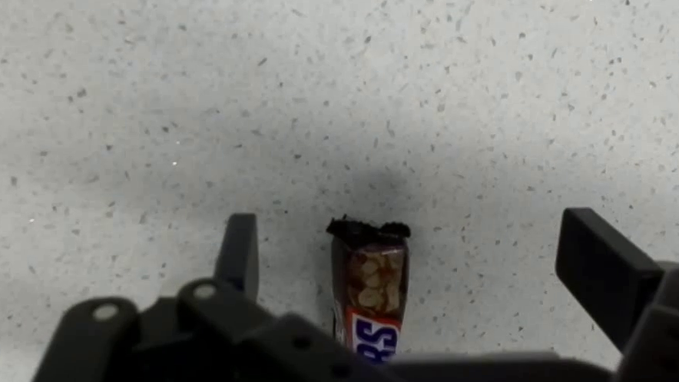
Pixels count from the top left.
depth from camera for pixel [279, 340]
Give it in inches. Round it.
4
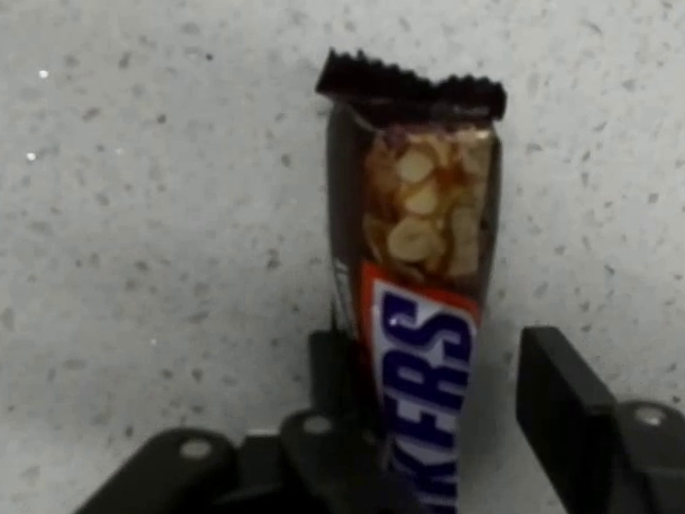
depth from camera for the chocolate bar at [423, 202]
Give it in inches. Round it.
5
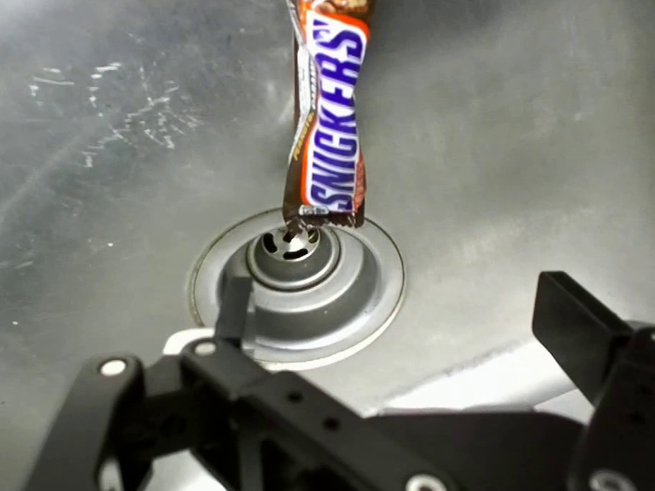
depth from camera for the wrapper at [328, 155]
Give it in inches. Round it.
8
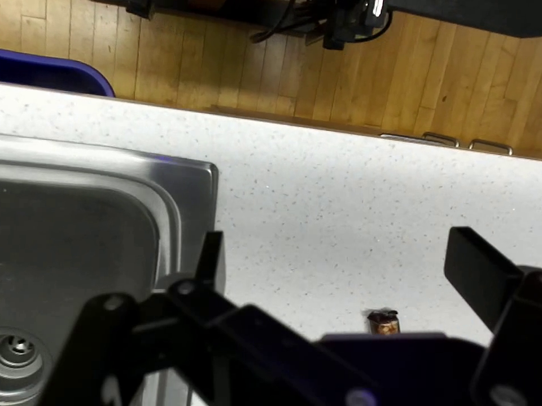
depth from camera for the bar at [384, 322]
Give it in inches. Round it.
17
